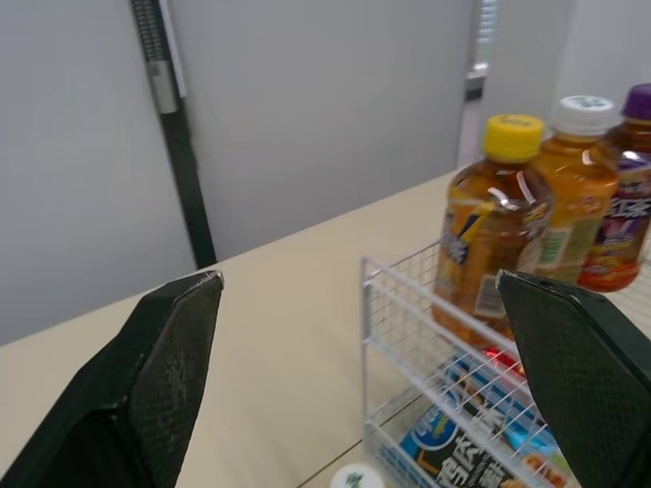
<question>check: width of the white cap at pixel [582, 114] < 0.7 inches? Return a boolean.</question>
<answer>false</answer>
